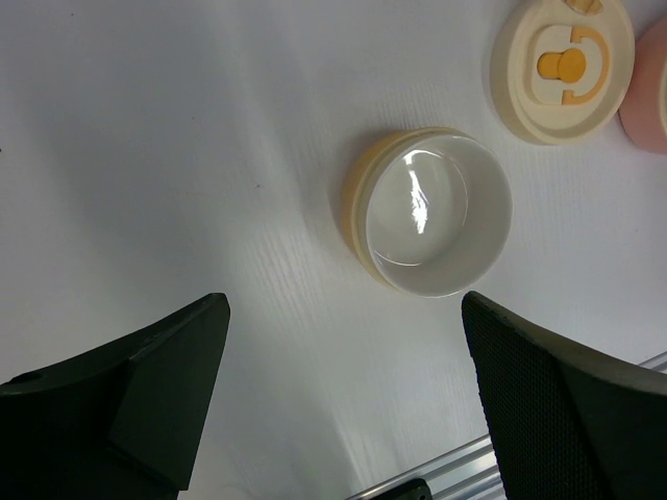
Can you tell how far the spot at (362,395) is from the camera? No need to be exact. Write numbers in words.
Thirty-five centimetres
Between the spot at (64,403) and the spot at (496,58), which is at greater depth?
The spot at (496,58)
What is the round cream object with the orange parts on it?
It looks like a container lid with an orange tab and a curved orange piece.
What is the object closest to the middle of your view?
It is an empty round bowl or cup with a glossy white inside.
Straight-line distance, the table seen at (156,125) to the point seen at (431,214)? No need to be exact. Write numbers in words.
Twenty centimetres
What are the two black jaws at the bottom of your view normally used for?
Gripping and picking up objects
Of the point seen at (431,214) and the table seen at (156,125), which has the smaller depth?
The table
